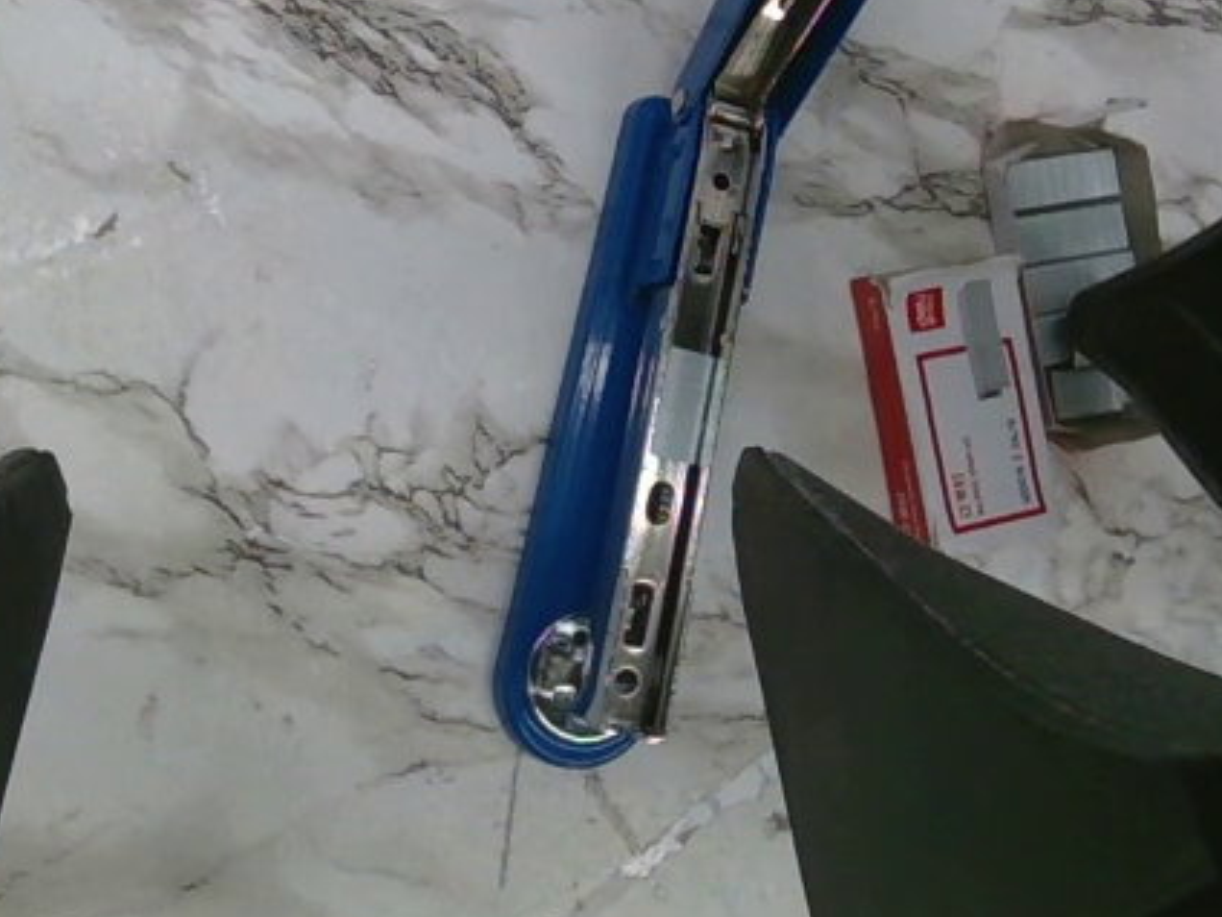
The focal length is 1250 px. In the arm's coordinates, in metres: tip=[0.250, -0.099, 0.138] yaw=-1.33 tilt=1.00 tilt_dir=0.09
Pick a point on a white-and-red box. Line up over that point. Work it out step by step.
White-and-red box: at (949, 347)
Where the gripper would land: (276, 470)
Offset right in the image ~ 0.156 m
Offset up in the image ~ 0.029 m
Image right, in the arm's axes = (cos(yaw), sin(yaw)) = (cos(-1.33), sin(-1.33)) = (0.238, -0.971)
Image up, in the arm's axes = (-sin(yaw), cos(yaw)) = (0.971, 0.238)
Move = offset right * image right + offset up * image up = 0.156 * (0.238, -0.971) + 0.029 * (0.971, 0.238) = (0.065, -0.145) m
New position = tip + move = (0.250, -0.099) + (0.065, -0.145) = (0.315, -0.244) m
Length of the move = sqrt(0.065**2 + (-0.145)**2) = 0.159 m
Lined up to begin with (within 0.02 m)? 0.159 >= 0.02, so no
